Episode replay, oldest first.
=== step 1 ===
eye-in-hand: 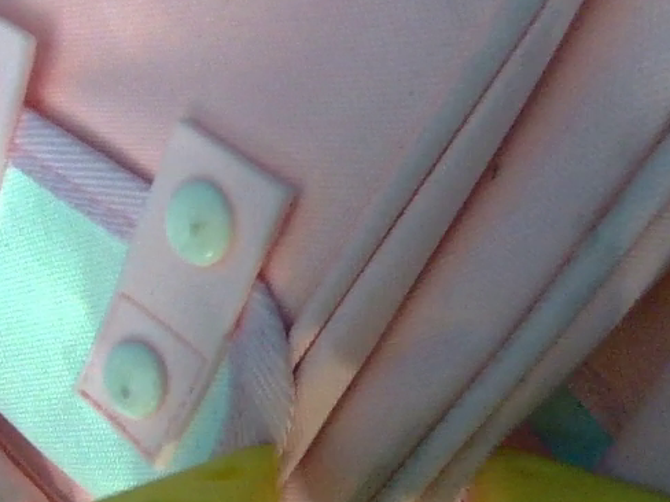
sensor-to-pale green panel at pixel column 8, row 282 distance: 112 mm
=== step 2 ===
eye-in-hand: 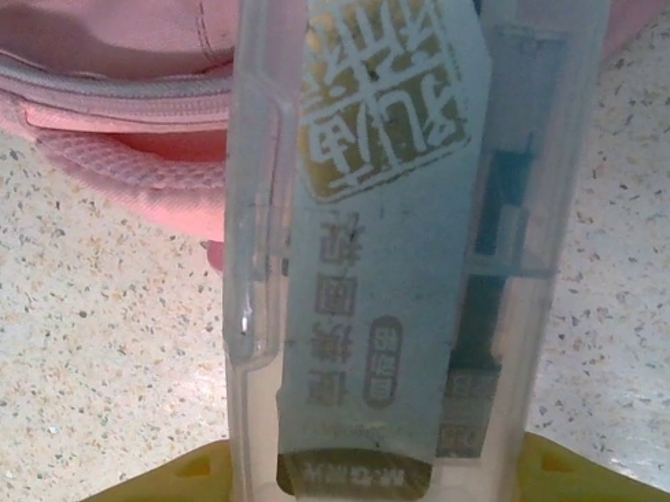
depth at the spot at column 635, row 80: 163 mm
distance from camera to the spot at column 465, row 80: 64 mm
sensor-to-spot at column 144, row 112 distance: 139 mm
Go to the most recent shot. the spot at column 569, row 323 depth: 179 mm
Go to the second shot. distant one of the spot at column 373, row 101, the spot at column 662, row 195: The spot at column 662, row 195
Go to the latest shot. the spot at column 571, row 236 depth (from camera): 175 mm
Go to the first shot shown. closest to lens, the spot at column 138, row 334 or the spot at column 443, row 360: The spot at column 443, row 360
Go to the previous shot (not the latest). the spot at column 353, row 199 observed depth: 82 mm
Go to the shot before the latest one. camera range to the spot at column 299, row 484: 90 mm
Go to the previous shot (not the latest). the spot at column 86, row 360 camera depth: 106 mm
